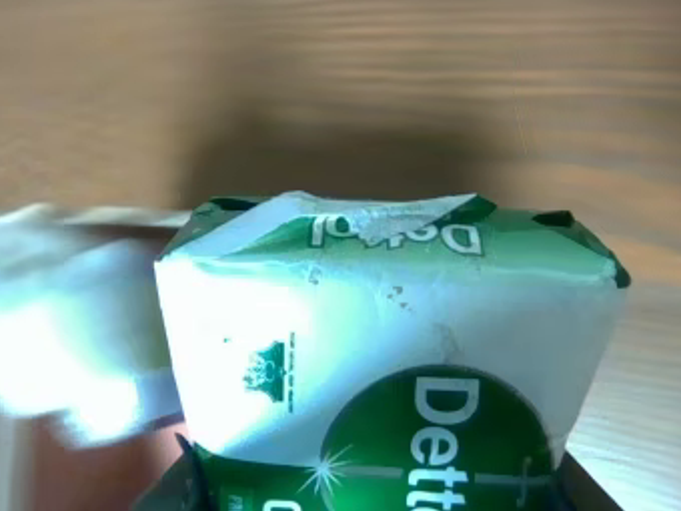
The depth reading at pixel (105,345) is 254 millimeters.
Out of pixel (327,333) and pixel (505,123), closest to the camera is pixel (327,333).
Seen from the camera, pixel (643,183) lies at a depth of 244 millimeters.
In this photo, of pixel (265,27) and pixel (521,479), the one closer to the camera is pixel (521,479).
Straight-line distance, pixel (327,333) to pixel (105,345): 207 millimeters.
